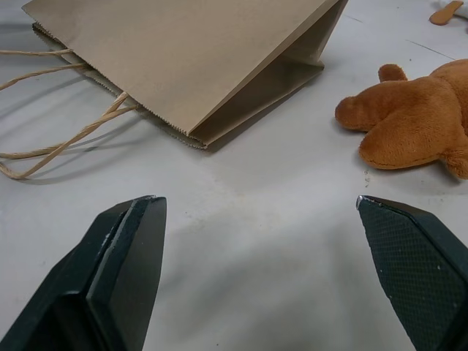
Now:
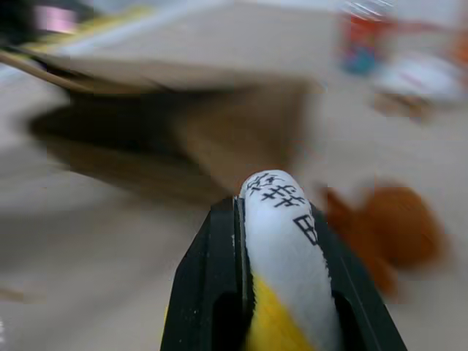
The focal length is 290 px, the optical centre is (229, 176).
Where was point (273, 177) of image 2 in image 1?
moved
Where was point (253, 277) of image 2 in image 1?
moved
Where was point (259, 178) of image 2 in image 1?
moved
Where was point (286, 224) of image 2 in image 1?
moved
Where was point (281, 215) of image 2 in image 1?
moved
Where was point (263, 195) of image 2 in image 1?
moved
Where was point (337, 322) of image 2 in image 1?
on the gripper
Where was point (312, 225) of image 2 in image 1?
on the gripper
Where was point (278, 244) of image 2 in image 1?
moved
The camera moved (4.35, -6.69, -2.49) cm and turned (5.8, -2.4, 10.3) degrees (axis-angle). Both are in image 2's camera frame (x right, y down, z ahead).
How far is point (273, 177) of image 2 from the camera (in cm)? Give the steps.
Match in image 1: it moved, so can't triangulate
Depth ≈ 8.2 cm
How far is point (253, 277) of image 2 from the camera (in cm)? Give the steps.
Match in image 1: it moved, so can't triangulate
Depth ≈ 6.2 cm
